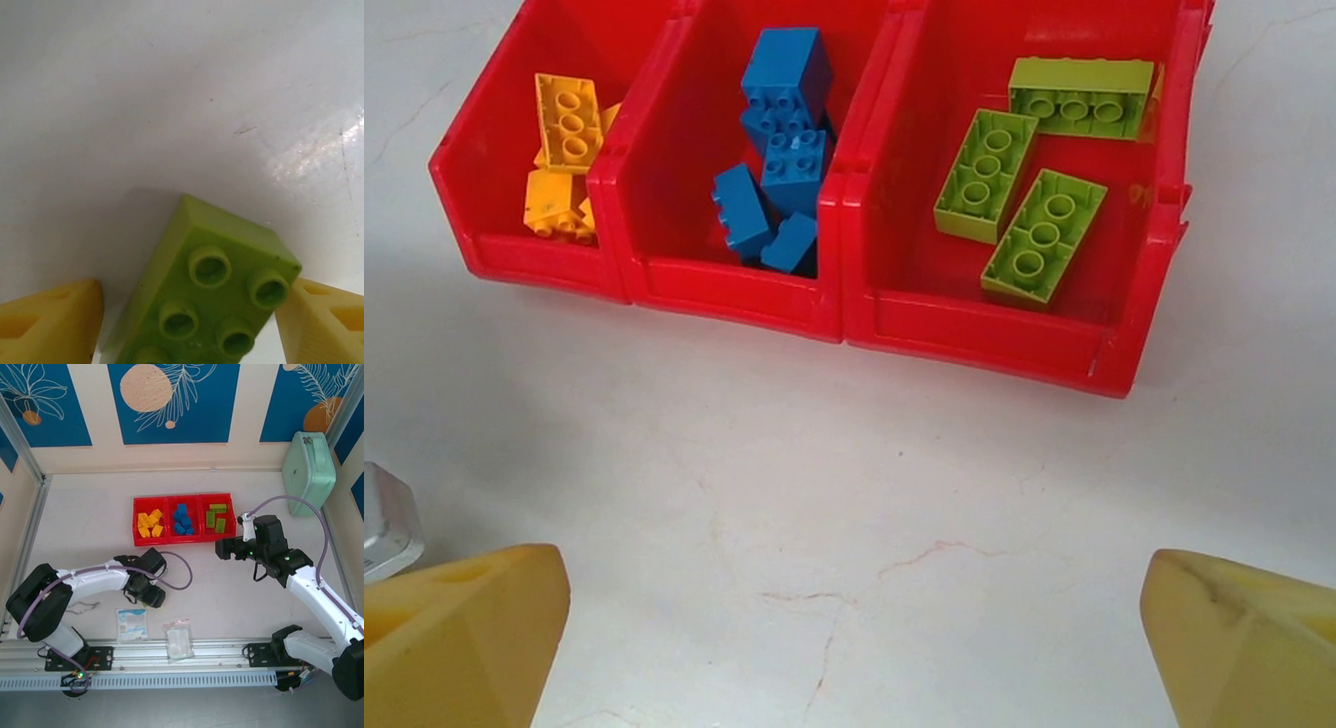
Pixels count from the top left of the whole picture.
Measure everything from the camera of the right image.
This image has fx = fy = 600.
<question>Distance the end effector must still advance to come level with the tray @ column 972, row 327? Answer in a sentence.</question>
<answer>I'd say 6.1 inches.</answer>
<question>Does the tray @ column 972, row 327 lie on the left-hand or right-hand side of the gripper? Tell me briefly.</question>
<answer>Right, as far as I can tell.</answer>
